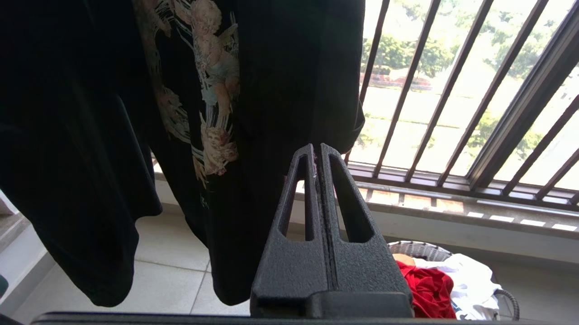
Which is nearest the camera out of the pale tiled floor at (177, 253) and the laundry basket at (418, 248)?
Looks like the laundry basket.
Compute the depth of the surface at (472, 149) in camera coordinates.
Approximately 109.4 centimetres.
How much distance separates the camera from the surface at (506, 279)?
Estimated at 121.6 centimetres.
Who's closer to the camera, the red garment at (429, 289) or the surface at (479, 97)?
Pretty sure it's the red garment at (429, 289).
